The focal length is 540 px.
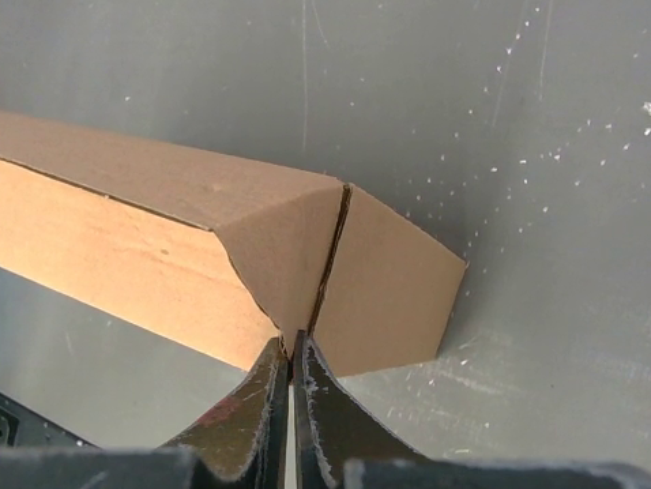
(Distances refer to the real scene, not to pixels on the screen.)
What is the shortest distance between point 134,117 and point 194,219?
32.9 centimetres

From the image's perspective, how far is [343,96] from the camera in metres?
0.36

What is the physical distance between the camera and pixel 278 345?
13.4 cm

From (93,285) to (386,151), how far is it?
21.0 cm

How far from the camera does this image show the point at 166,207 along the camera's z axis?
6.07 inches

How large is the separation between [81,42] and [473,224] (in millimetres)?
376

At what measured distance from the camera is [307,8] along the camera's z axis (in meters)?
0.37

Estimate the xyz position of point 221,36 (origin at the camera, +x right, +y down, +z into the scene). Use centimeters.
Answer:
(-7.8, -15.5, 40.3)

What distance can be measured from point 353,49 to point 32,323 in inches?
14.29

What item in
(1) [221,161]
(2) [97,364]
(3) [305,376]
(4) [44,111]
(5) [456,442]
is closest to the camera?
(3) [305,376]

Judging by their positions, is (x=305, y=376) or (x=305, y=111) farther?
(x=305, y=111)

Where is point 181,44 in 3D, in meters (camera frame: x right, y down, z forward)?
(-0.112, -0.156, 0.419)

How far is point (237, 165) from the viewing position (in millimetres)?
188

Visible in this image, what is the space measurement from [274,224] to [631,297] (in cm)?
21.8

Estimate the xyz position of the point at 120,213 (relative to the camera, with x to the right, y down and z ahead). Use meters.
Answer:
(-0.068, -0.010, 0.175)

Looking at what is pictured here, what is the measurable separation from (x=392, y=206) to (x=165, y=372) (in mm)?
213

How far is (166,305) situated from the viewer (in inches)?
6.65

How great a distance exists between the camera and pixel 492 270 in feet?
1.01

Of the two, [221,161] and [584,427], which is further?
[584,427]

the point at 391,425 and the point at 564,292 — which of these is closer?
the point at 564,292

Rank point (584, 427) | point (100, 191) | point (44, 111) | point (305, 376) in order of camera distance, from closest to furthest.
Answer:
point (305, 376) < point (100, 191) < point (584, 427) < point (44, 111)

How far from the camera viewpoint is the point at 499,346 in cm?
30.1

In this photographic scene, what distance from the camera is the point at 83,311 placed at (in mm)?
441
